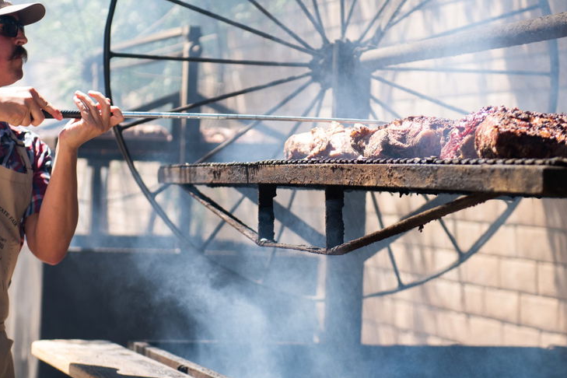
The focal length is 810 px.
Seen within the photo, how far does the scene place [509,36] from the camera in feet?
8.77

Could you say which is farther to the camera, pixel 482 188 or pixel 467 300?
pixel 467 300

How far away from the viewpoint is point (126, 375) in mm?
2600

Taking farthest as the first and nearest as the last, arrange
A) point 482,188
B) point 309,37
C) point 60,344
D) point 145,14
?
1. point 145,14
2. point 309,37
3. point 60,344
4. point 482,188

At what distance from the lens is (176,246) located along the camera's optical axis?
5.09 meters

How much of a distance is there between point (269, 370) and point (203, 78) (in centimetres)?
599

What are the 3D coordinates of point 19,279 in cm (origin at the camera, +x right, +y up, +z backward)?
(-172, -59, -519)

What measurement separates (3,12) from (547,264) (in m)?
3.11

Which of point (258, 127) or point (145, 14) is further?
point (145, 14)

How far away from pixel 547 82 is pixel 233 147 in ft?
5.91

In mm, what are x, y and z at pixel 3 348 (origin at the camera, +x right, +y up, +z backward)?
(-806, -460, -2305)

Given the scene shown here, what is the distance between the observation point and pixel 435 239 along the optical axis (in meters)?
5.14

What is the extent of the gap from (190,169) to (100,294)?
2375 millimetres

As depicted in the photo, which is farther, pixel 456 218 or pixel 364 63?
pixel 456 218

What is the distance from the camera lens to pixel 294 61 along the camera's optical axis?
7.05 m

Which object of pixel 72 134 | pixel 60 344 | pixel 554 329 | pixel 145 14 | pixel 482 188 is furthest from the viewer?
pixel 145 14

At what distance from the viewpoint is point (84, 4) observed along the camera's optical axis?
9462mm

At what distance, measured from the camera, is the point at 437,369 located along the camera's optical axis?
324 centimetres

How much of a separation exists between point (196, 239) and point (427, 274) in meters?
1.49

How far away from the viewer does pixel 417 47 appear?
3127mm

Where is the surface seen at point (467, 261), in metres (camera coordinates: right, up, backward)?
(1.09, -0.43, -4.85)

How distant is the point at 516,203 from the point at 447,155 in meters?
1.36

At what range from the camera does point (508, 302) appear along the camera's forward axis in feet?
14.9
